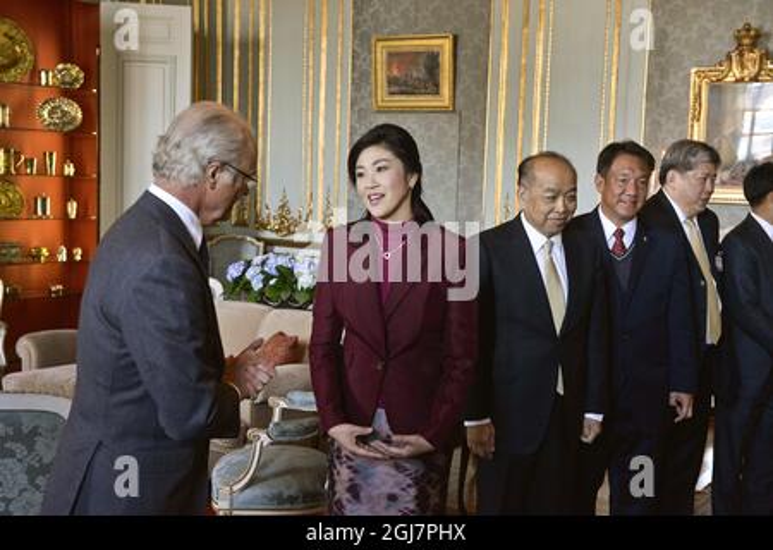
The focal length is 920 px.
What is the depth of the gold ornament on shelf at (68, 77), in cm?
733.6
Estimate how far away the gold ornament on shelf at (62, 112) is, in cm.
729.3
